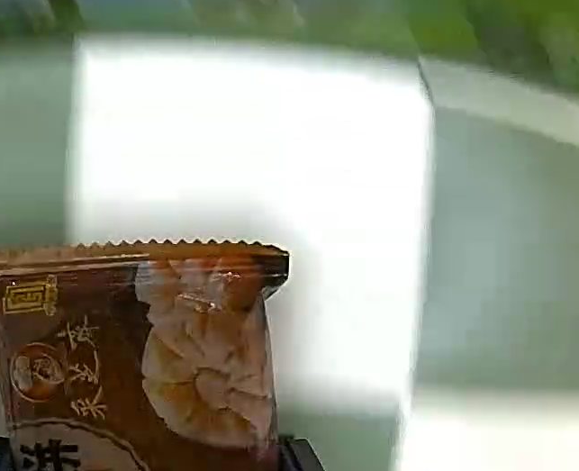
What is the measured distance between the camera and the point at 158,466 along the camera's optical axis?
0.100 m

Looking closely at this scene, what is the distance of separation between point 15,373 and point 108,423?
20 millimetres

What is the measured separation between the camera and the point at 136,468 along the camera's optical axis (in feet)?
0.324

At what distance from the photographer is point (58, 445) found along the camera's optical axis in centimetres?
9.5

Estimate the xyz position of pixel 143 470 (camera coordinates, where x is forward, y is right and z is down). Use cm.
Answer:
(9.9, -2.7, 4.6)

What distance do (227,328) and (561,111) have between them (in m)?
0.123

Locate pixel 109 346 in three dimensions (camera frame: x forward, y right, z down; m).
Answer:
(0.097, -0.033, 0.020)

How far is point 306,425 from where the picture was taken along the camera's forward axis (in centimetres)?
13.4

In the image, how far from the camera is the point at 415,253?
0.142 m

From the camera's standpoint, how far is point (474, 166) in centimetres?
14.7

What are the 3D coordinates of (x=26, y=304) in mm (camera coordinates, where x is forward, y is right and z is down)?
(94, -48, 12)

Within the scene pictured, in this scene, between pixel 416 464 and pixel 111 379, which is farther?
pixel 416 464

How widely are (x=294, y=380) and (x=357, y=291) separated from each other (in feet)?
0.088

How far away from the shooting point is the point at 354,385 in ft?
0.448

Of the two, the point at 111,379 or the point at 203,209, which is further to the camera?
the point at 203,209

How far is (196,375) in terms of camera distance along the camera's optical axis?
0.334ft

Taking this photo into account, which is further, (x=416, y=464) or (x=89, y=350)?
(x=416, y=464)

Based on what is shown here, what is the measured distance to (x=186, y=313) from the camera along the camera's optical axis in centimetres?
10.2

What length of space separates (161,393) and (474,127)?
0.108 m

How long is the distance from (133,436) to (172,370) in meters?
0.015
